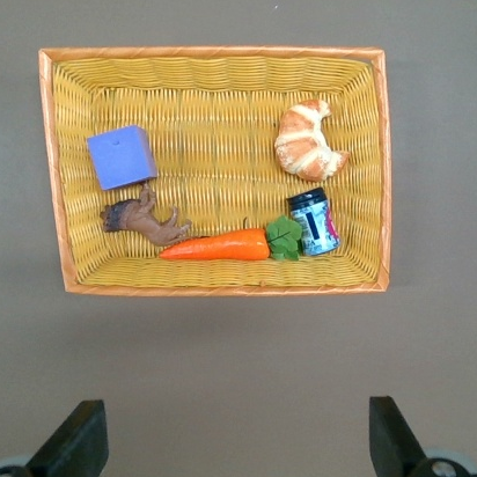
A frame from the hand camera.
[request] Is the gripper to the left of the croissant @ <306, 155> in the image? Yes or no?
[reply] Yes.
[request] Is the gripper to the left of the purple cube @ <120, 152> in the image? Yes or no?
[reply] No.
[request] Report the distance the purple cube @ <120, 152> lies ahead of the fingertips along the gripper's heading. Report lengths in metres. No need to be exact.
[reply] 0.36m.
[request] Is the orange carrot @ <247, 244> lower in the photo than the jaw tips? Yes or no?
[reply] No.
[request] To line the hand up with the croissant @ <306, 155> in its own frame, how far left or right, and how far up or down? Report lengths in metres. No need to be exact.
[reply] Right by 0.06m; up by 0.12m.
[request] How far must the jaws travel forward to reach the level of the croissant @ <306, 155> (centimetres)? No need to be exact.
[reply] 39cm.
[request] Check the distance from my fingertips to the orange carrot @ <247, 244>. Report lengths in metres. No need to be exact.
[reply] 0.40m.
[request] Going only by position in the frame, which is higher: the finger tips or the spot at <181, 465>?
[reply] The finger tips.
